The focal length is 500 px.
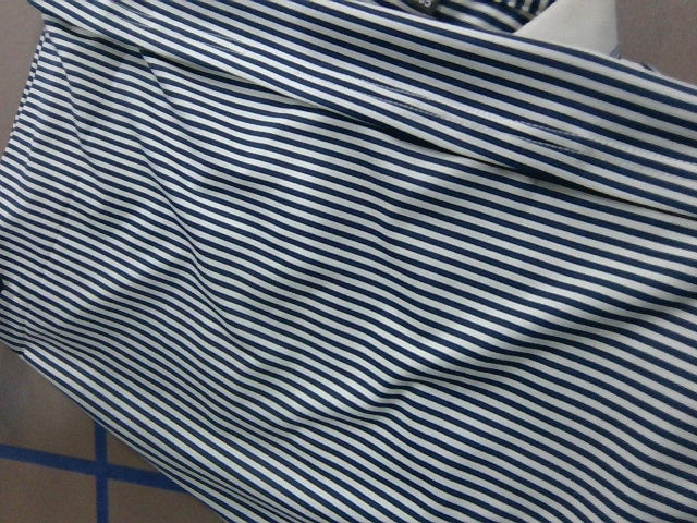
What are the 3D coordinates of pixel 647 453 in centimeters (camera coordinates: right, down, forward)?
(14.1, 9.2, 23.8)

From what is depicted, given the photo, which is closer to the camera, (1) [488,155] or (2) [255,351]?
(1) [488,155]

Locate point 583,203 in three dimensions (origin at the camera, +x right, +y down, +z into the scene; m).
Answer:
(0.112, -0.027, 0.243)

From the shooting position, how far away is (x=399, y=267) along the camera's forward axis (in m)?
0.274

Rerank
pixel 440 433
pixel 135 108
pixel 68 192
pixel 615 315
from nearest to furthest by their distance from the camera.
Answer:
1. pixel 615 315
2. pixel 440 433
3. pixel 135 108
4. pixel 68 192

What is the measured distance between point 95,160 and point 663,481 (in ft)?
1.264

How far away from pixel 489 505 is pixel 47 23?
417mm

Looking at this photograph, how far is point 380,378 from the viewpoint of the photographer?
27.6cm

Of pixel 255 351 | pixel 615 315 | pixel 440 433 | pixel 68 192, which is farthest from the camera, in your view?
pixel 68 192

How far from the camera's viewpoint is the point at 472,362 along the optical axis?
25.8 centimetres

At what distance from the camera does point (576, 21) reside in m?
0.241

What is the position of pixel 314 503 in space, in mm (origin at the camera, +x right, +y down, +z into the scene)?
(-21, 143, 295)

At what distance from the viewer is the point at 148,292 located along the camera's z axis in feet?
1.094

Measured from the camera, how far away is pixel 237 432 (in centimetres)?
31.5

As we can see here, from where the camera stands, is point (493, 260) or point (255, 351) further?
point (255, 351)

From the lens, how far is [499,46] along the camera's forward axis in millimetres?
251

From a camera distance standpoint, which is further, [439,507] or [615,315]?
[439,507]

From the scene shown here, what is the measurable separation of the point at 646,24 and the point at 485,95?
3.06 inches

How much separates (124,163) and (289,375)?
182 mm

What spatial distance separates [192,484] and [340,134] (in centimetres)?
24.0

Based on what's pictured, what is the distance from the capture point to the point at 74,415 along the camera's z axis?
0.363 meters

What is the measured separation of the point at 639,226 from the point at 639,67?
0.242 ft

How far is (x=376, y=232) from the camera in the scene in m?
0.276
